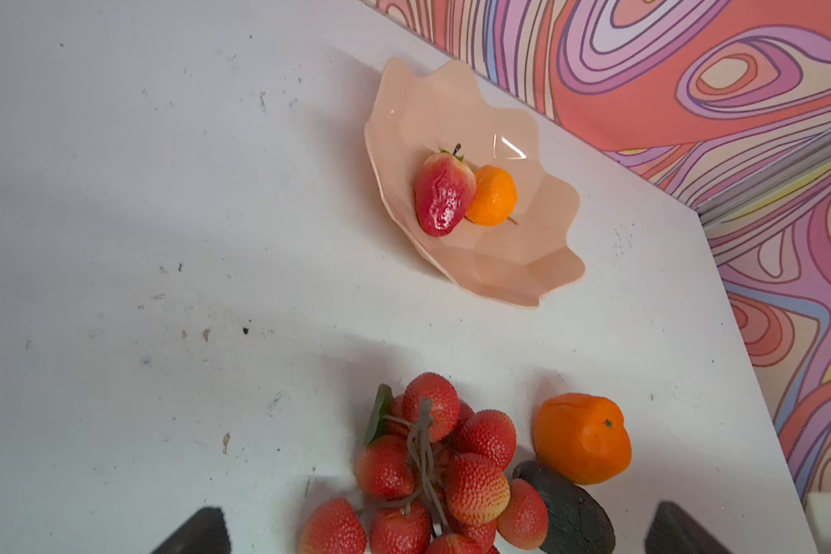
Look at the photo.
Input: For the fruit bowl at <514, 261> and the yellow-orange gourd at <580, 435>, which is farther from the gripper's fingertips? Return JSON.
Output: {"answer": "fruit bowl"}
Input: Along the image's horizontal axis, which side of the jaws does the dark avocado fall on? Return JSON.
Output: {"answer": "right"}
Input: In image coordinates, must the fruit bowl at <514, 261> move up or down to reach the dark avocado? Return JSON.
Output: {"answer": "down"}
